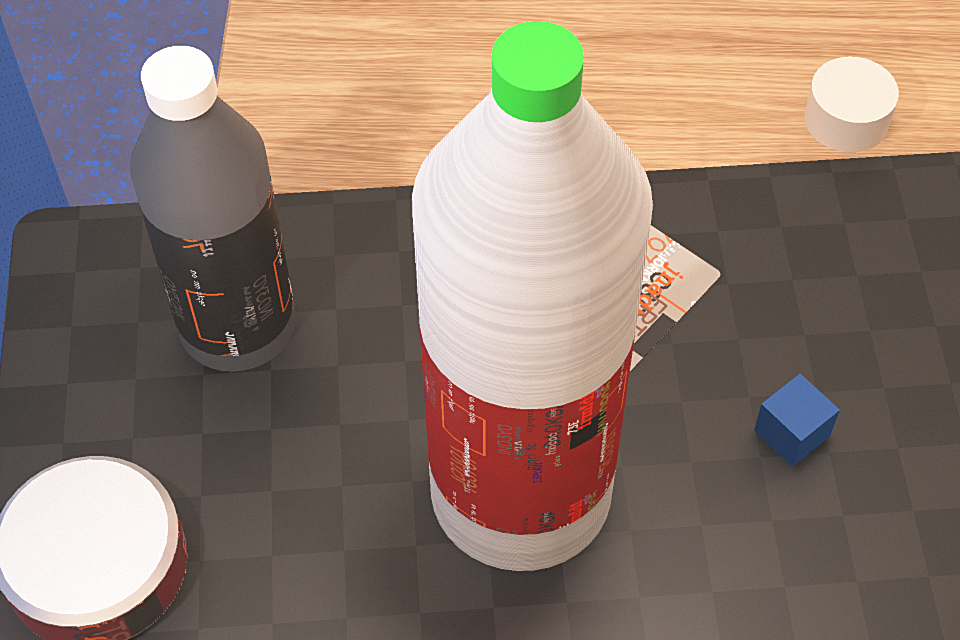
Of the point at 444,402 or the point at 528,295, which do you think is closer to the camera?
the point at 528,295

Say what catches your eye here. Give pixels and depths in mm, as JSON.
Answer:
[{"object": "can", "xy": [91, 550], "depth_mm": 739}, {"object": "cylinder", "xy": [851, 104], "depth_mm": 890}]

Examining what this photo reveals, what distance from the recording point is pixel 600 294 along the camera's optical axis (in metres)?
0.58

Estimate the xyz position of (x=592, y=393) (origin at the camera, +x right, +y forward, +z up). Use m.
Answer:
(0.044, 0.645, -0.029)

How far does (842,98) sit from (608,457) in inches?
11.43

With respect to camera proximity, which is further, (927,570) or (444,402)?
(927,570)

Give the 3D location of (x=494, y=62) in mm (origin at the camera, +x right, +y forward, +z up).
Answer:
(5, 530, 83)

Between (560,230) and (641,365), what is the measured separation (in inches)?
11.00

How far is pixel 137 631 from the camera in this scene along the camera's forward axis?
74.8 centimetres

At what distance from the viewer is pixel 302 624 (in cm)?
75.7

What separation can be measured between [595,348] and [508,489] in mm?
109

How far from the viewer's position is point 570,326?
593 mm

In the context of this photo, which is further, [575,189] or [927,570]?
[927,570]

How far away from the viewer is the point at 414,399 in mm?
821

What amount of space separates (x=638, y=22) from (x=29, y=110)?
0.59 meters

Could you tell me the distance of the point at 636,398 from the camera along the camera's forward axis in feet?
2.69

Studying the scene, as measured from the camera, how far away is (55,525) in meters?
0.75

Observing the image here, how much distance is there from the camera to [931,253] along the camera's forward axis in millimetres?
867
